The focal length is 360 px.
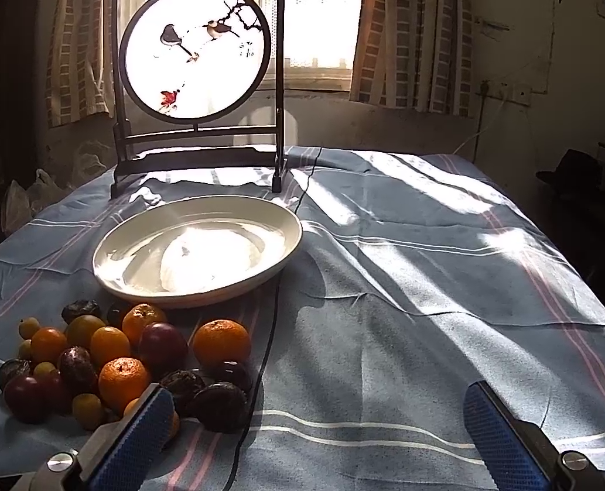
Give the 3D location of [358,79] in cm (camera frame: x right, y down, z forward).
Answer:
(18.4, -57.4, 113.8)

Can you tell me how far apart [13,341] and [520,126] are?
1.607 meters

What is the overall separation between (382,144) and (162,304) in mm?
1168

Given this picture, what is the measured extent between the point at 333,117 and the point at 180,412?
1.260 m

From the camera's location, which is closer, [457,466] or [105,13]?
[457,466]

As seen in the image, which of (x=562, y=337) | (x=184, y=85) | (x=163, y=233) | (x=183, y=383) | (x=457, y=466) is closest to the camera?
(x=457, y=466)

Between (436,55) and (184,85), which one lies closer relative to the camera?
(184,85)

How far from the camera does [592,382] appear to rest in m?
0.224

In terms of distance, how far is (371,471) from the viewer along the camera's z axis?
0.604ft

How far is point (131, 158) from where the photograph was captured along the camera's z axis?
2.416ft

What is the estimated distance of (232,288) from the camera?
0.323 metres

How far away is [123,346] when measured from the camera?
261 millimetres

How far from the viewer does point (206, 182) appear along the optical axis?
0.708m

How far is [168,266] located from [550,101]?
1512mm

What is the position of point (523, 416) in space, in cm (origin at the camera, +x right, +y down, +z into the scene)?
(17.2, 13.0, 21.9)

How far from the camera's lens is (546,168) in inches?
48.80

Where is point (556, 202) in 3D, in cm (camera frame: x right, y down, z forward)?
(95.8, -19.0, 111.9)

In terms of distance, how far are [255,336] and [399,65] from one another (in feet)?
3.448

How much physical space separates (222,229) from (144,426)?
0.410 m

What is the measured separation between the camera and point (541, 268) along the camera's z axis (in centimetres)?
39.0

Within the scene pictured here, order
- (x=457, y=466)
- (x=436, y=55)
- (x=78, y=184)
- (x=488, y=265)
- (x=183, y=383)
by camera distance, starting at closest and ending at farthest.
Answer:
(x=457, y=466)
(x=183, y=383)
(x=488, y=265)
(x=436, y=55)
(x=78, y=184)

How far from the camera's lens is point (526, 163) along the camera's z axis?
1251 millimetres

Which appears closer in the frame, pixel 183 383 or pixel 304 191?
pixel 183 383
